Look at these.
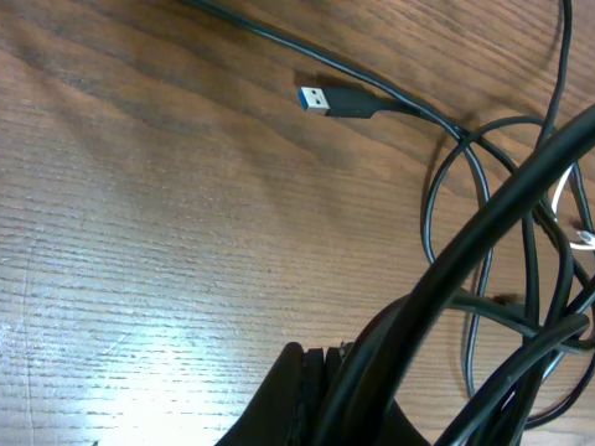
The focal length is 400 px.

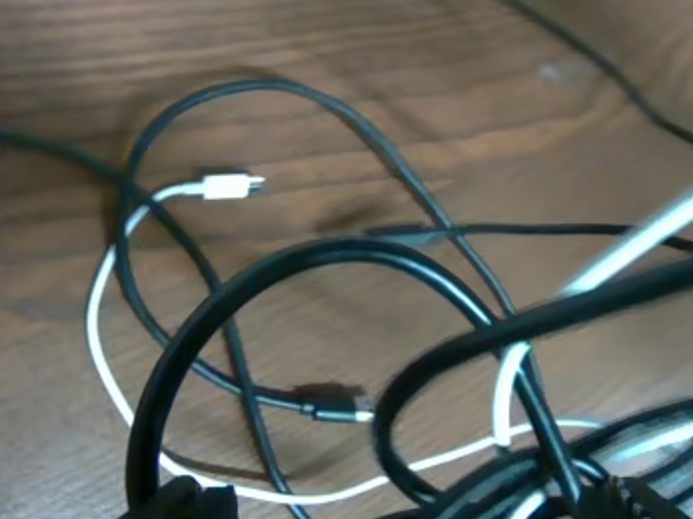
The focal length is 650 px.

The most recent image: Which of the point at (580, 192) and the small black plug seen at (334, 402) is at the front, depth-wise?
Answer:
the small black plug seen at (334, 402)
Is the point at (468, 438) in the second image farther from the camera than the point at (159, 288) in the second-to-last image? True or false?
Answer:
true
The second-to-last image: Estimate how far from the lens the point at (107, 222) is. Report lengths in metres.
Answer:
0.183 m
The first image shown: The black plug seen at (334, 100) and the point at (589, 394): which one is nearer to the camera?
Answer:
the black plug seen at (334, 100)
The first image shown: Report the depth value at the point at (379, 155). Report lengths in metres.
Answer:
0.221 m
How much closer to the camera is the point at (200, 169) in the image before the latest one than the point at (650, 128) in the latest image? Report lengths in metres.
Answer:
0.247 m
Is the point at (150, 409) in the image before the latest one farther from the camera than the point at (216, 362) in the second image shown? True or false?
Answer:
false
